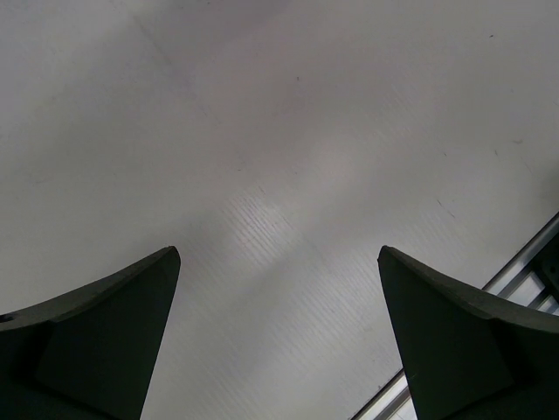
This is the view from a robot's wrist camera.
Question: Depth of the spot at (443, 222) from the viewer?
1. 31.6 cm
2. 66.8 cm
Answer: 1. 31.6 cm

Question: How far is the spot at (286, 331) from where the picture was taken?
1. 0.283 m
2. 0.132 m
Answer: 1. 0.283 m

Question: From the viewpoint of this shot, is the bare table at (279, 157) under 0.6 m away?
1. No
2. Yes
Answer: 2. Yes

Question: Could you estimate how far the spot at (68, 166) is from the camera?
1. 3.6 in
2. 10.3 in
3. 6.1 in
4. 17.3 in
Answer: 2. 10.3 in

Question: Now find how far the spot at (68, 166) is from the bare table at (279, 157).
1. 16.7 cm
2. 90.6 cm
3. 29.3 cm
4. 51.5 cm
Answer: 1. 16.7 cm

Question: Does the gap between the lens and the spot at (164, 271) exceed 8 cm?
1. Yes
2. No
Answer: 1. Yes

